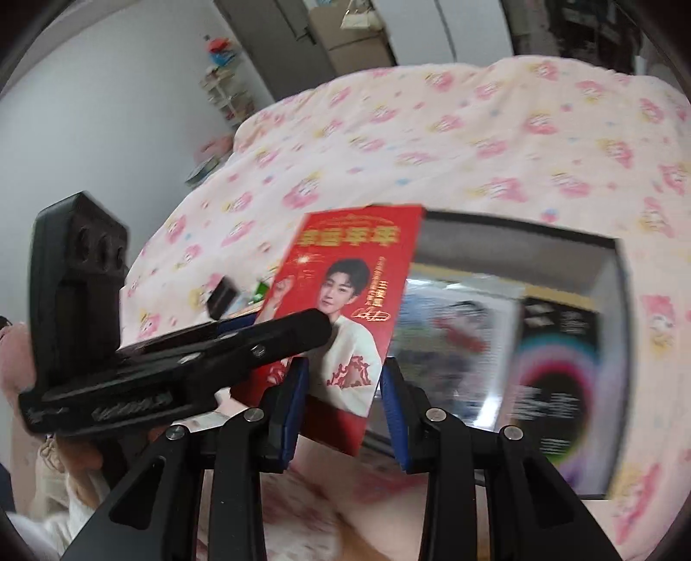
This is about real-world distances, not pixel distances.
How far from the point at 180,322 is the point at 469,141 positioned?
0.711m

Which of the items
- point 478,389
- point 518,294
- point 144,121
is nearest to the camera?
point 478,389

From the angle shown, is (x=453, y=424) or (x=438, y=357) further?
(x=438, y=357)

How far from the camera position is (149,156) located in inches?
57.88

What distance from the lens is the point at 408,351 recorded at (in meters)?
0.251

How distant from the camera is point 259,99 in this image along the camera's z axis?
2080mm

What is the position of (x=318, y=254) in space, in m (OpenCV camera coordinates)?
(-0.013, -0.021, 0.141)

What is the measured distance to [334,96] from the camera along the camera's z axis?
0.697 m

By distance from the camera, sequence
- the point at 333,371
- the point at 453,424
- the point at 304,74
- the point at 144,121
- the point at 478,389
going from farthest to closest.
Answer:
the point at 304,74
the point at 144,121
the point at 478,389
the point at 333,371
the point at 453,424

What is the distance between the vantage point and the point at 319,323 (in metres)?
0.104

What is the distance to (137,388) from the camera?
62mm

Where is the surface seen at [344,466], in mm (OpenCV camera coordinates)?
(2, 179, 235)

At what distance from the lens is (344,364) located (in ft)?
0.361

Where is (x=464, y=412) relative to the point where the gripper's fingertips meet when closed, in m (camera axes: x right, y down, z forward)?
(0.106, 0.068, 0.071)

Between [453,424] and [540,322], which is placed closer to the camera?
[453,424]

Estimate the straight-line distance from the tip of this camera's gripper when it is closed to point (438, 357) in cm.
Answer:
14.1

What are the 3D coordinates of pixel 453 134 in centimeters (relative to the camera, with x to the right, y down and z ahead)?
(25.3, -36.2, 48.9)

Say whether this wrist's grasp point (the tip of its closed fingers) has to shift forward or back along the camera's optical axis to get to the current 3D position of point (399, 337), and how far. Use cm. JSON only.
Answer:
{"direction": "forward", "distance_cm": 13.3}

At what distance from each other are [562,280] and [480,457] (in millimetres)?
284

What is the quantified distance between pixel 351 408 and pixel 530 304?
225 mm

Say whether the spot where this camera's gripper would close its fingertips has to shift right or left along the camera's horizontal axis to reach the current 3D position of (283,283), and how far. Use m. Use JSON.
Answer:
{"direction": "left", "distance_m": 0.034}

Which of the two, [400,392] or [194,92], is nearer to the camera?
[400,392]

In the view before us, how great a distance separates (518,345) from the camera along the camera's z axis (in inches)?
8.18

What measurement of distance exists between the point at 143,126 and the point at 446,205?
2.294 meters

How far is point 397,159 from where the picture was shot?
1.570 feet

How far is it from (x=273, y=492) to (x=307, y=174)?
1.831 ft

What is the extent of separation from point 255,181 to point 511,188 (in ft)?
2.010
